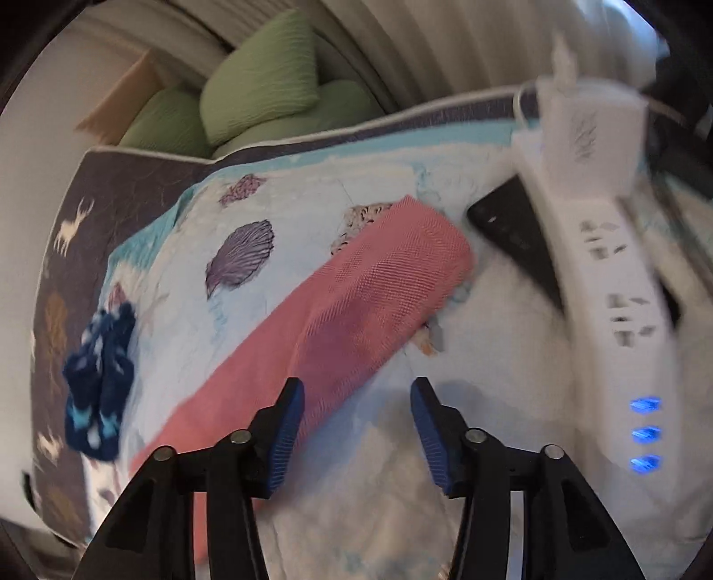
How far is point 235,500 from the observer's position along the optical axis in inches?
1.86

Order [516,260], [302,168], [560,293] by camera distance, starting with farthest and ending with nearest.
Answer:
[302,168] → [516,260] → [560,293]

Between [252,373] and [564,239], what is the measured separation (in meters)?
0.211

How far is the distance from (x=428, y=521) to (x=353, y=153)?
33.9 cm

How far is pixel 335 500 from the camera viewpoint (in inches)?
4.57

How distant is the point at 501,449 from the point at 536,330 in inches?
3.14

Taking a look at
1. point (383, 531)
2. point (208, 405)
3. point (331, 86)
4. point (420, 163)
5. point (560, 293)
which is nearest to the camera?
point (383, 531)

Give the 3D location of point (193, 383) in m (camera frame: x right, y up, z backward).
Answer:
(-0.146, -0.062, -0.207)

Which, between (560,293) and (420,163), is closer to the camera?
(560,293)

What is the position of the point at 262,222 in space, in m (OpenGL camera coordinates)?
(-0.112, 0.106, -0.296)

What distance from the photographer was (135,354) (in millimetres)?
310

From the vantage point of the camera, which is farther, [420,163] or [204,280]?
[204,280]

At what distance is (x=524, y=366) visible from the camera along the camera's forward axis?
4.54 inches

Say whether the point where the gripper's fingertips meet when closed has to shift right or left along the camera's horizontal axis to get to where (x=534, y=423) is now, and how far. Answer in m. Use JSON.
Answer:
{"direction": "right", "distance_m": 0.079}

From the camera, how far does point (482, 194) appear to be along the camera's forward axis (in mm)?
172

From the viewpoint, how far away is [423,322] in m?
0.151

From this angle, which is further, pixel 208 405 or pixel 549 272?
pixel 208 405

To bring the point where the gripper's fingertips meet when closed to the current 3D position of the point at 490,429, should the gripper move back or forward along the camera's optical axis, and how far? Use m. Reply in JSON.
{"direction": "back", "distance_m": 0.020}

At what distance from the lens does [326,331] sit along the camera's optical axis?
0.136 m

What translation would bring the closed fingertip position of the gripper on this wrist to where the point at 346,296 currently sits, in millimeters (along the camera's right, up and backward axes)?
(-8, 45, -14)

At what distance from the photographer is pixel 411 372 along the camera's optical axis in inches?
5.52

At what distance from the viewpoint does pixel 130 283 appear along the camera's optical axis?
56.1cm

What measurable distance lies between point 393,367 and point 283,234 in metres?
0.185

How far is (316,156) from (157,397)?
0.359 m

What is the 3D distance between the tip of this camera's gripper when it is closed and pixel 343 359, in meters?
0.020

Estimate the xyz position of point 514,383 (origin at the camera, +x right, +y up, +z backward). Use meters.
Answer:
(0.075, -0.034, -0.114)

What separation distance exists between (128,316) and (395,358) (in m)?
0.520
